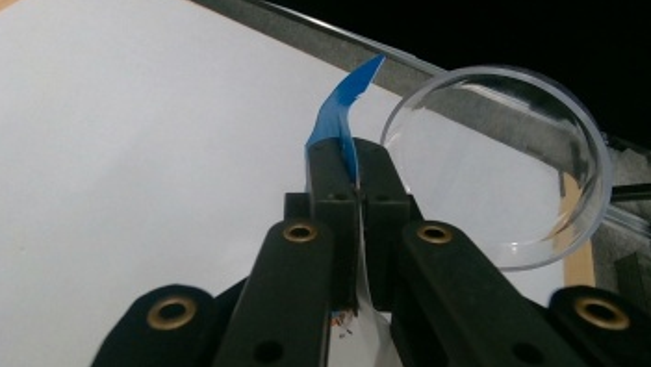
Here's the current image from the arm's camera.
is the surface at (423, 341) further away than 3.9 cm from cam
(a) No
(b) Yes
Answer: b
